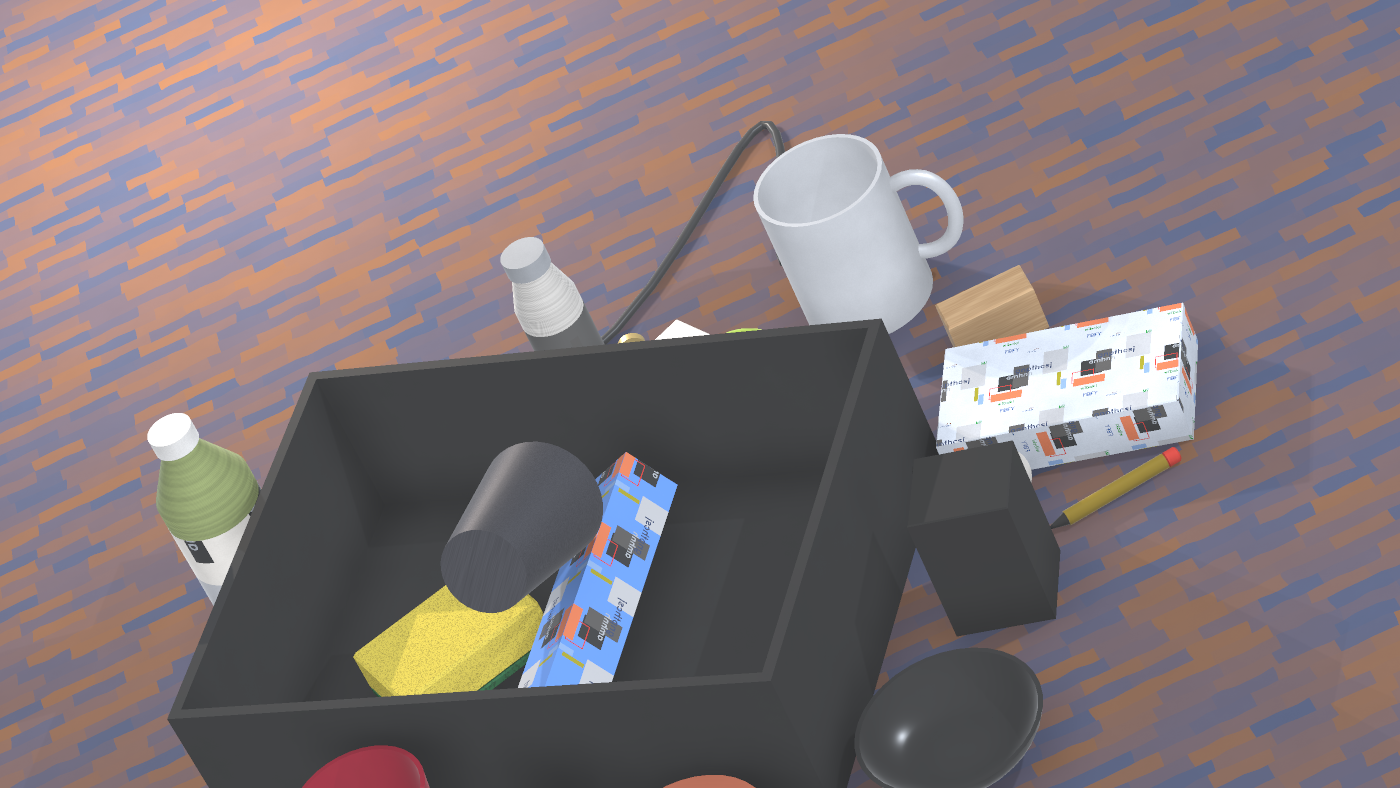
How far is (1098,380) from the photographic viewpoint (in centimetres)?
313.1

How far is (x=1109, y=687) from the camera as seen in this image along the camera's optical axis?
298.4 centimetres

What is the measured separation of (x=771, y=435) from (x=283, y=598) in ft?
1.067

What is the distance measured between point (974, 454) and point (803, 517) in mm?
192

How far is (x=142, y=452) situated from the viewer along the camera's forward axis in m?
3.477

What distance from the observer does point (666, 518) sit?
3230mm

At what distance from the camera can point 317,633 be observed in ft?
10.630

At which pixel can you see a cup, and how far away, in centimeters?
(521,526), 306.1 centimeters

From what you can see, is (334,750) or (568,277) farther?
(568,277)

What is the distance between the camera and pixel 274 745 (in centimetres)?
306.6

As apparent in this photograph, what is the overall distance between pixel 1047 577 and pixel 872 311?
0.302 metres

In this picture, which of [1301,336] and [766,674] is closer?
[766,674]

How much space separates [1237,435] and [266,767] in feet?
2.057

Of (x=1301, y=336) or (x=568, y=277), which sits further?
(x=568, y=277)

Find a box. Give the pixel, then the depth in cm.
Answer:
(984, 538), 300.1 cm

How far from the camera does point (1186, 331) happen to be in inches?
124.05

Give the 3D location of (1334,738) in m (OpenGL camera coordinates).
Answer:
(0.362, -0.197, -2.891)

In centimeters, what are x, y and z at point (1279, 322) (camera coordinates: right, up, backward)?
(36.2, 4.5, -316.5)

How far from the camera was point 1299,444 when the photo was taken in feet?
10.099
